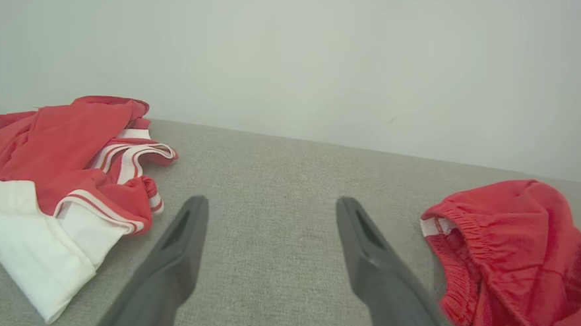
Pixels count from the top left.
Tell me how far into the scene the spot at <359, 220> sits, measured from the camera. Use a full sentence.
Along the camera's viewing axis, the spot at <359, 220> is 10 cm out.
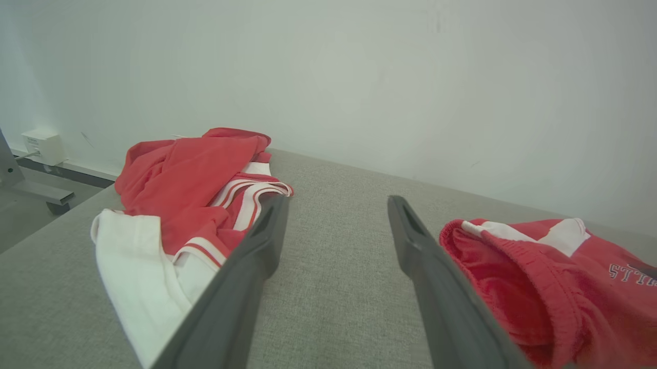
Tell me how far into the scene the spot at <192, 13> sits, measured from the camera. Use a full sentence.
Along the camera's viewing axis, the spot at <192, 13> is 51 cm out.
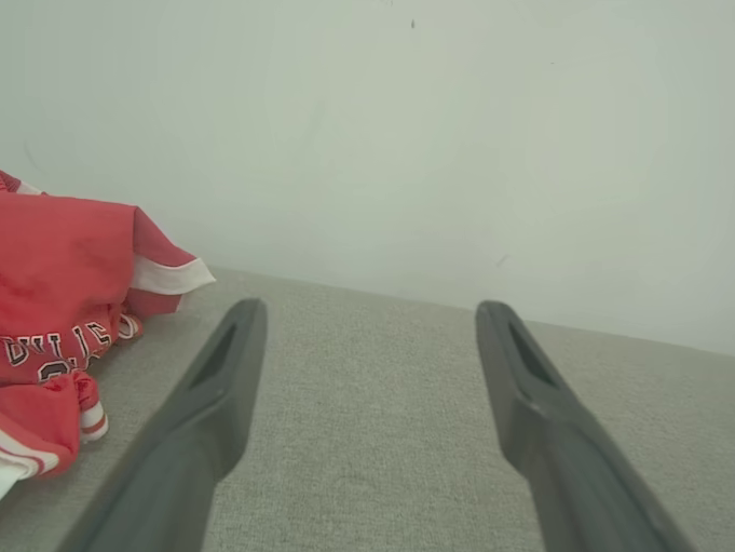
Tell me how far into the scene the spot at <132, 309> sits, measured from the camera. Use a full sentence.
Along the camera's viewing axis, the spot at <132, 309> is 34 cm out.
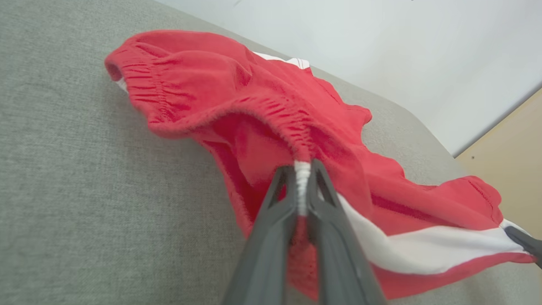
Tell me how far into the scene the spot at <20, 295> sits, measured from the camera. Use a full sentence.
Along the camera's viewing axis, the spot at <20, 295> is 11 cm out.
